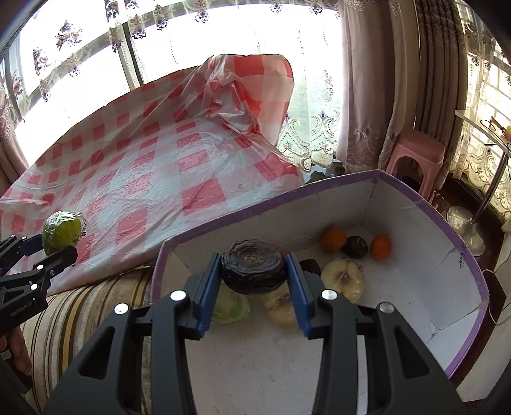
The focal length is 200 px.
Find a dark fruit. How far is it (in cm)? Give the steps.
Location: (252, 265)
Endpoints: (222, 270), (284, 264)
Size in pixels = sqrt((284 - 222)^2 + (270 - 264)^2) = 62 px
True size ≈ 3.5 cm
Distance from the camera = focal length * true size / size in pixels = 200 * 3.5 / 62 = 11.3 cm
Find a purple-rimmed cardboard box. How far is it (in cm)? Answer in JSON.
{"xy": [251, 366], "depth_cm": 18.4}
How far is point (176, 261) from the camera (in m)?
0.21
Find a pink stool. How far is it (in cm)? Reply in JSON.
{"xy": [414, 144], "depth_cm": 68.4}
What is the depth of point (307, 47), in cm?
64.4
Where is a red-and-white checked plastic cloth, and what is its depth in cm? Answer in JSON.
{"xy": [181, 152], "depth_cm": 36.6}
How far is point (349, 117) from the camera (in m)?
0.86
